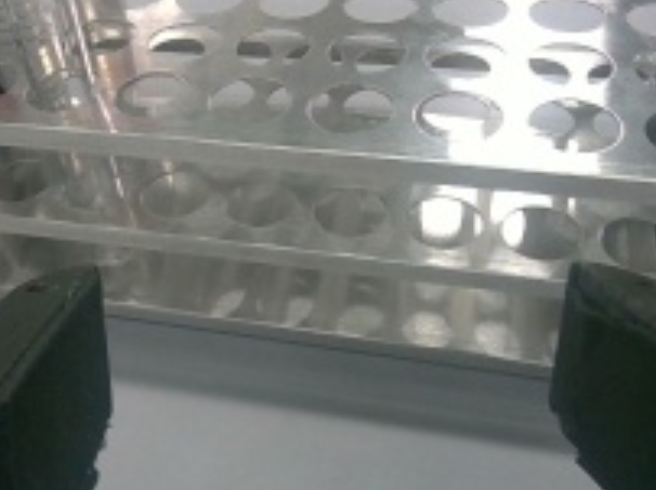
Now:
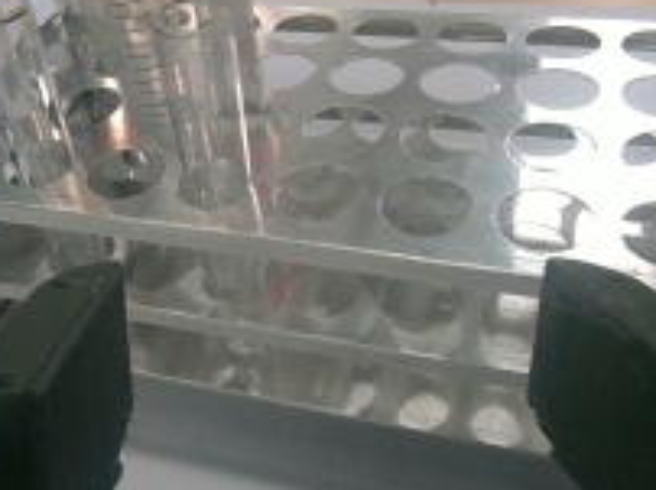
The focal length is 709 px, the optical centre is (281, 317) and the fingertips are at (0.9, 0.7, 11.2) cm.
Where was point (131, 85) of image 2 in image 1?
out of view
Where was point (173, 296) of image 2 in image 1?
[46, 205]
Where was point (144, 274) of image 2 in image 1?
[10, 186]
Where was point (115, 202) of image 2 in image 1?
out of view
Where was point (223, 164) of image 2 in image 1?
[75, 73]
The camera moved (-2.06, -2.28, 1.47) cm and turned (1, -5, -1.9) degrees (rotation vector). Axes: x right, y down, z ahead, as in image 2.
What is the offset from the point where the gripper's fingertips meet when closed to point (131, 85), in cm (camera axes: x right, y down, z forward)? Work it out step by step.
In image 1: out of view, so can't triangulate
Depth ≈ 16.3 cm
Right of the camera = (x − centre x) × depth / focal length = (131 − 281) × 16.3 / 709 = -3.4 cm
Down from the camera = (y − centre y) × depth / focal length = (85 − 317) × 16.3 / 709 = -5.3 cm
From the fingertips = (right, down, depth) − fingertips = (-3.4, -5.3, 16.3) − (0.9, 0.7, 11.2) = (-4.3, -6.0, 5.1) cm
Would the fingertips close on that exact spot? no
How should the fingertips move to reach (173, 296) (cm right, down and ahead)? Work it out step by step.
In image 1: (46, 205)
Lens distortion: small
Without the rotation = (46, 205) rotated by (-1, 5, 1.9) degrees = (117, 214)
Parallax in y = 214 − 296 = -82 px
Pixels from centre = 214 − 317 = -103 px
Depth = (focal length × move down − pixels from centre × move ahead) / parallax = (709 × (-2.28) − (-103) × 1.47) / (-82) = (-1616.52 − (-151.41)) / (-82) = -1465.11 / (-82) = 17.9 cm
Right of the camera = (x − centre x) × depth / focal length = (173 − 281) × 17.9 / 709 = -2.7 cm
Down from the camera = (y − centre y) × depth / focal length = (296 − 317) × 17.9 / 709 = -0.5 cm
From the fingertips = (right, down, depth) − fingertips = (-2.7, -0.5, 17.9) − (0.9, 0.7, 11.2) = (-3.6, -1.2, 6.7) cm
Would the fingertips close on that exact spot? no
